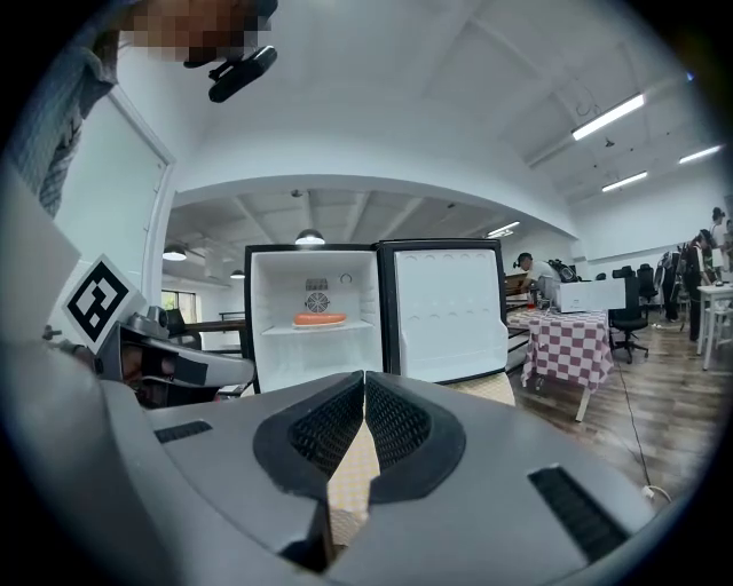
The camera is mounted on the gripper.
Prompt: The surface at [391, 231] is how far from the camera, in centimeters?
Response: approximately 438.4 centimeters

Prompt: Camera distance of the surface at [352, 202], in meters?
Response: approximately 3.240 meters

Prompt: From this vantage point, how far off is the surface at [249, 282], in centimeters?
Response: approximately 43.9 centimeters

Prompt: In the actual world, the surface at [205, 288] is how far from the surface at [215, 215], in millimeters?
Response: approximately 2803 millimeters

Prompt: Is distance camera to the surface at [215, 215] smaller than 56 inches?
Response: no

